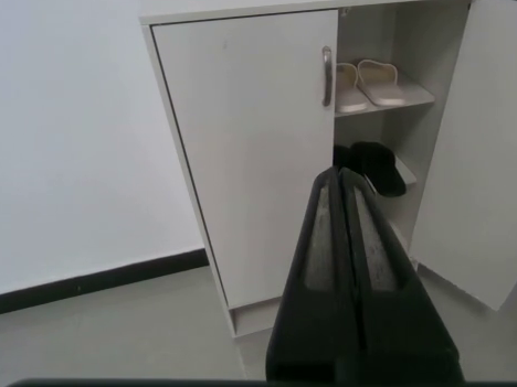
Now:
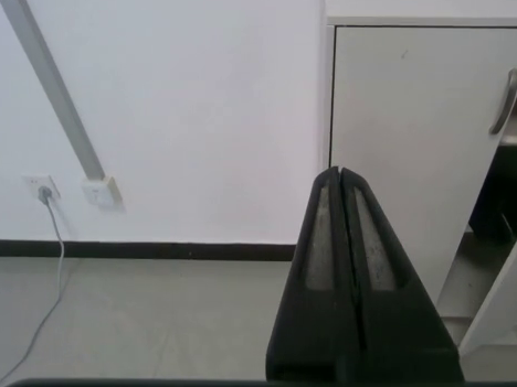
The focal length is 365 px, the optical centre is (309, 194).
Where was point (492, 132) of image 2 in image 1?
[324, 105]
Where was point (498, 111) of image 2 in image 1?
[323, 86]
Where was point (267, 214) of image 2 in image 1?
[155, 227]
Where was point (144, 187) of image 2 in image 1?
[2, 229]
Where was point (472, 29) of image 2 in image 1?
[275, 15]
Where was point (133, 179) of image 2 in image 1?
out of view
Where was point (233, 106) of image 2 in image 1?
[85, 123]
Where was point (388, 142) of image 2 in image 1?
[233, 130]
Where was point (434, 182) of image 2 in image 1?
[289, 159]
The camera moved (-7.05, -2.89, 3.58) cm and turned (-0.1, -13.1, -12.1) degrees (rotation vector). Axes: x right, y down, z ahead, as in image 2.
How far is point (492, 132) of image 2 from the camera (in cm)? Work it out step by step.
Same point in image 1: (324, 105)
Lens distortion: small
With the camera's turn undone = (324, 105) rotated by (0.1, 13.1, 12.1) degrees = (429, 115)
Shift in x = 429 - 492 = -63 px
Pixels from centre = 429 - 309 = 120 px
Depth = (focal length × move right - pixels from centre × move ahead) / shift = (365 × (-7.05) - 120 × 3.58) / (-63) = (-2573.25 - 429.6) / (-63) = -3002.85 / (-63) = 47.7 cm
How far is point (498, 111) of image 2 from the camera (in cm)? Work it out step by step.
Same point in image 1: (323, 86)
Lens distortion: small
With the camera's turn undone = (323, 86) rotated by (0.1, 13.1, 12.1) degrees = (432, 95)
Shift in x = 432 - 498 = -66 px
Pixels from centre = 432 - 309 = 123 px
Depth = (focal length × move right - pixels from centre × move ahead) / shift = (365 × (-7.05) - 123 × 3.58) / (-66) = (-2573.25 - 440.34) / (-66) = -3013.59 / (-66) = 45.7 cm
